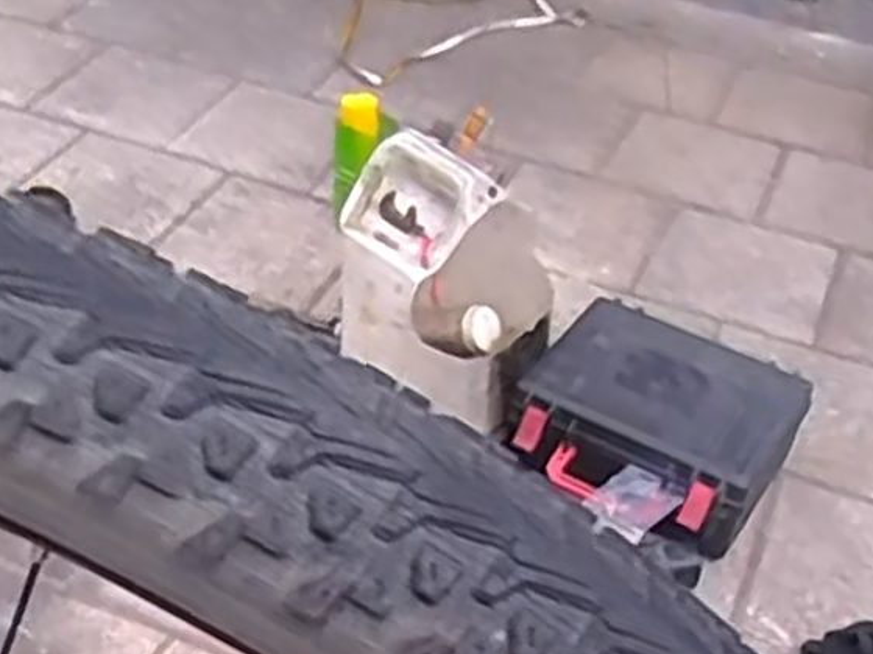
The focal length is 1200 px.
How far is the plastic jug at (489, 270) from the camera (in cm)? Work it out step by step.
Opposite edges: (420, 340), (533, 226)
Physical size ~ 18.5 cm
Size in pixels = sqrt((533 - 420)**2 + (340 - 226)**2) = 161 px
Distance = focal length * physical size / size in pixels = 1200 * 18.5 / 161 = 137.9 cm
